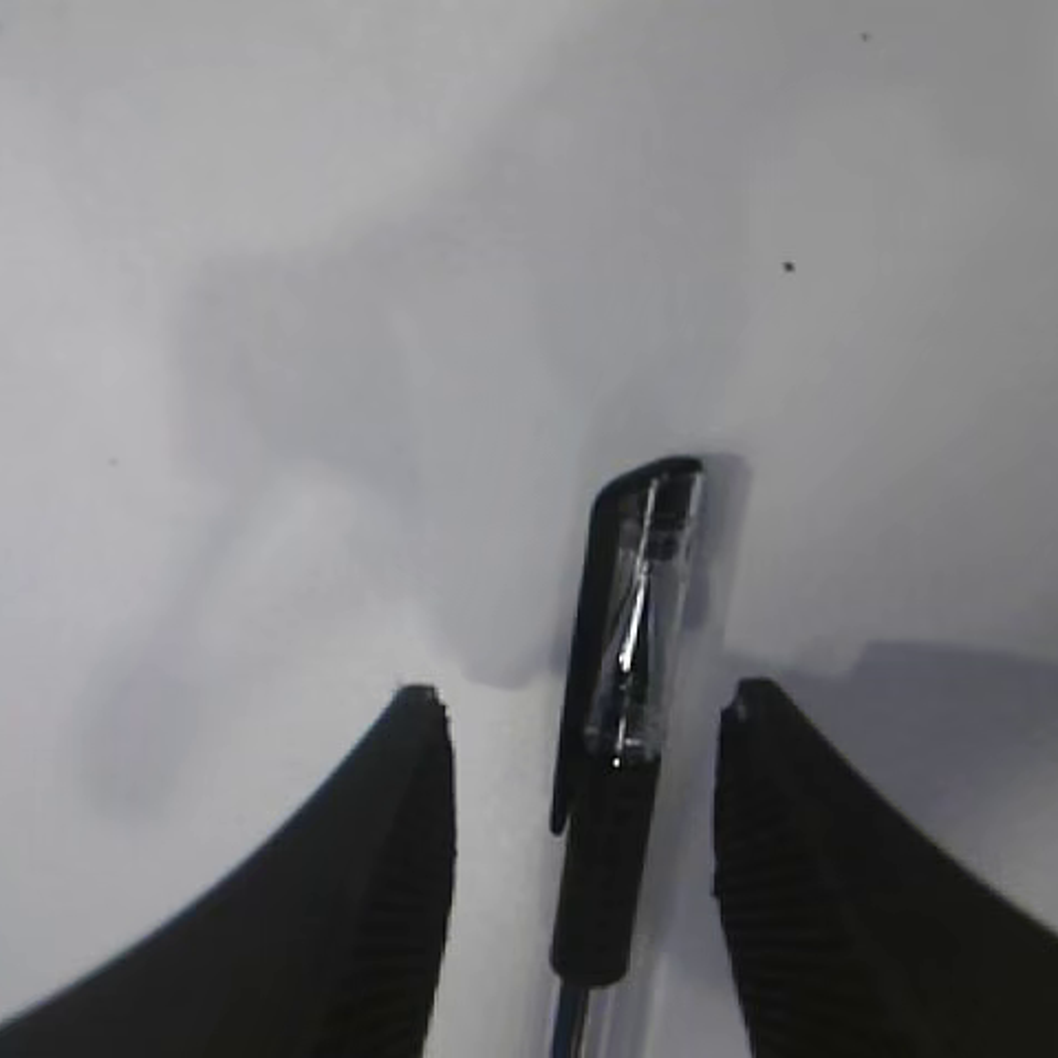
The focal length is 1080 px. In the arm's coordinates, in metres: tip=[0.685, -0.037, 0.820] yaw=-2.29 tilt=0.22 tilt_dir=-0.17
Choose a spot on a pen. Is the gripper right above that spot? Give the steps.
Pen: pixel (624, 728)
Going straight down, the gripper lands at: (590, 657)
Error right in the picture ≈ 0.004 m
Error up in the picture ≈ -0.009 m
Picture right, in the arm's axes = (cos(yaw), sin(yaw)) = (cos(-2.29), sin(-2.29)) = (-0.659, -0.752)
Picture up, in the arm's axes = (-sin(yaw), cos(yaw)) = (0.752, -0.659)
Move = error right × picture right + error up × picture up = 0.004 × (-0.659, -0.752) + (-0.009) × (0.752, -0.659) = (-0.009, 0.003) m
Target = tip + move = (0.685, -0.037) + (-0.009, 0.003) = (0.676, -0.034) m
Distance to move = √((-0.009)² + 0.003²) = 0.009 m
Lined up (within 0.02 m)? 0.009 < 0.02, so yes
